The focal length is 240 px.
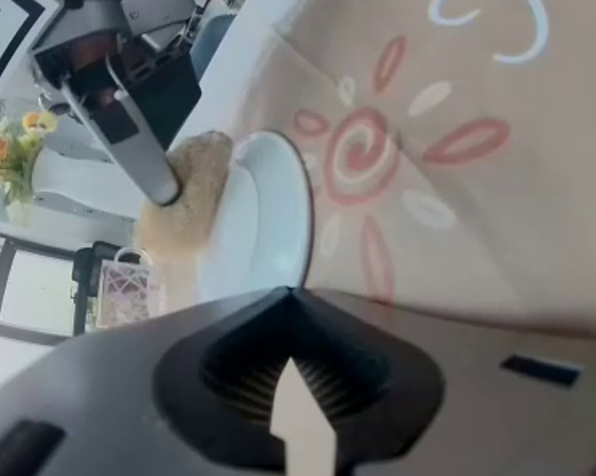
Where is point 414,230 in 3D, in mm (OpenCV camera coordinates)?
(39, -1, 77)

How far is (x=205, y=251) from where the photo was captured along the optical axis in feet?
0.652

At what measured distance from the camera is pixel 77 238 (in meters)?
1.760

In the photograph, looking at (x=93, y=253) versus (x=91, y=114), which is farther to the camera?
(x=93, y=253)

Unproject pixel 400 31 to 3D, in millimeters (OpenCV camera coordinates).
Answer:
(49, -93, 79)

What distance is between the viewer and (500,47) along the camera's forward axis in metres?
0.050

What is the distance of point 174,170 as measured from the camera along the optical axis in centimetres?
15.3

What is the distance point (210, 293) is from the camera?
18.8 cm

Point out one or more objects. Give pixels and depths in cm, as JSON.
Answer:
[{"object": "plate", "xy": [266, 226], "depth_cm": 13.7}]

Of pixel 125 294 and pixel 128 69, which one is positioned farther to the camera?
pixel 125 294

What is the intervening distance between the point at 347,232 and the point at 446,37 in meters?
0.091

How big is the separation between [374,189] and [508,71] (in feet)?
0.212

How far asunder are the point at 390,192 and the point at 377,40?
0.259 feet

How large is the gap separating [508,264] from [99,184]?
0.503 meters

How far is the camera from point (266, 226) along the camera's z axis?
13.7 centimetres

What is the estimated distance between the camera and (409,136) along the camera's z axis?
7.9cm

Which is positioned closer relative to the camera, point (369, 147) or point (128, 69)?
point (369, 147)

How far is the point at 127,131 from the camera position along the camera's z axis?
0.375ft
